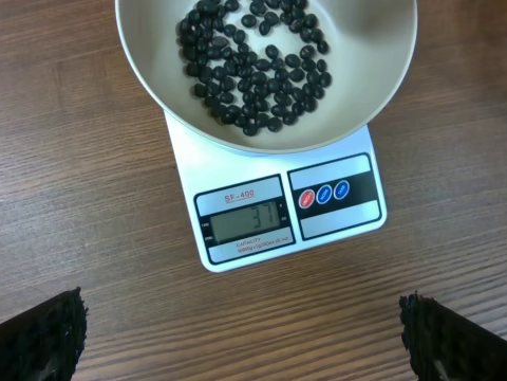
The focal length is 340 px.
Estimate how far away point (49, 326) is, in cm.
7.9
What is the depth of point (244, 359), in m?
0.272
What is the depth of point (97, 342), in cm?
26.2
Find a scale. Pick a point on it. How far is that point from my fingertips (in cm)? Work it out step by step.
Where the fingertips would meet: at (248, 312), depth ≈ 9.5 cm
Scale: at (278, 204), depth ≈ 26.2 cm
Ahead = object depth - fingertip depth = 26.2 - 9.5 = 16.7 cm
Right of the fingertips ≈ 2.1 cm
Down from the fingertips ≈ -2.3 cm
Straight-line distance = √(ahead² + right² + down²) = √(16.7² + 2.1² + (-2.3)²) = 17.0 cm
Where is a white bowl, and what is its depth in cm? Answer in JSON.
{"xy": [370, 26], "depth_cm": 22.7}
